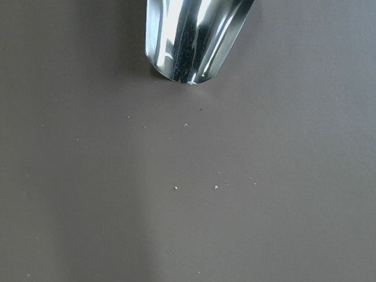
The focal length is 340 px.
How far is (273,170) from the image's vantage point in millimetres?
326

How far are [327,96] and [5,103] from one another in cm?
31.0

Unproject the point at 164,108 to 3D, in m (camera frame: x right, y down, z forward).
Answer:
(-0.023, -0.031, 0.325)

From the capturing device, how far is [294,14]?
0.321 meters

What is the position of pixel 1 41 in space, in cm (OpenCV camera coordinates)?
(-17.8, -9.5, 32.3)

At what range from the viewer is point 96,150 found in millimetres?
326

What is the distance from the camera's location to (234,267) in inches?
12.96

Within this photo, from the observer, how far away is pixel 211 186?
32.7 cm

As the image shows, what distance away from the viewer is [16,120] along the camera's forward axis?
0.326 meters

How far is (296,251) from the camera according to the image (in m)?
0.328

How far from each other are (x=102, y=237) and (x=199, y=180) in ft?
0.365

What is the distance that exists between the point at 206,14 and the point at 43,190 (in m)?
0.227

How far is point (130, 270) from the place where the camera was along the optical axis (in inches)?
12.99

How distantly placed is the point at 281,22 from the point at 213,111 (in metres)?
0.104

